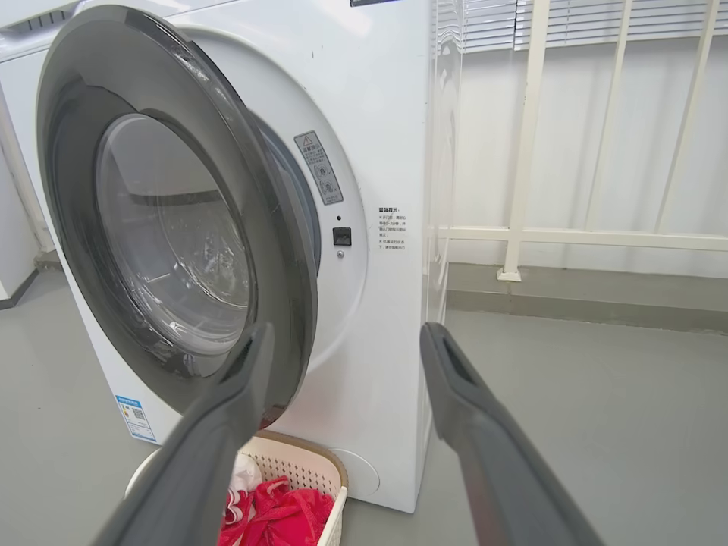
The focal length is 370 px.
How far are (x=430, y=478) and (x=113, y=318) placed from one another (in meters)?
0.583

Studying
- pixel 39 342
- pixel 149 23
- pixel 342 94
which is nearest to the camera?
pixel 149 23

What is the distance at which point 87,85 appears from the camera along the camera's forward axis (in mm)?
380

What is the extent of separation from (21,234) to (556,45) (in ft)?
6.868

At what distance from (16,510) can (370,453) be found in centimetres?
65.1

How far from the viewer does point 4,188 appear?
4.460ft

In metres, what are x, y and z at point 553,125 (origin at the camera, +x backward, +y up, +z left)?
(-1.163, 0.447, -0.571)

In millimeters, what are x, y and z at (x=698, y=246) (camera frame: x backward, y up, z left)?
(-1114, 77, -956)

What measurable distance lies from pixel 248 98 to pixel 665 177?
125.8cm

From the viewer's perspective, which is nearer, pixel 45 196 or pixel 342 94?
pixel 342 94

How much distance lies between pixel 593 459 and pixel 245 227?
72.2cm

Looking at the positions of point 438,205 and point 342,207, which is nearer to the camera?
point 342,207

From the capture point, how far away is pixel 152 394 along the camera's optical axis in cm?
63.5

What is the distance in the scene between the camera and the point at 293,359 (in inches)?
13.34

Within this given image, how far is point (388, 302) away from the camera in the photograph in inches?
17.20

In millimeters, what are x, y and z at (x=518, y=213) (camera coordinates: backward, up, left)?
(-1178, 182, -466)

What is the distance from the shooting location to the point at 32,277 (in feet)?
4.882

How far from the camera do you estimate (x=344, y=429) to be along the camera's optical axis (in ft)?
1.727

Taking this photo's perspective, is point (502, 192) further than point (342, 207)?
Yes

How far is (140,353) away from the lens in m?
0.545

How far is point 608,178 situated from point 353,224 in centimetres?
109.0

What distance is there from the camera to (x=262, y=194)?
286 mm

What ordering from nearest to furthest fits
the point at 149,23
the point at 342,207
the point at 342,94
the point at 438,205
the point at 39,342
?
the point at 149,23 < the point at 342,94 < the point at 342,207 < the point at 438,205 < the point at 39,342
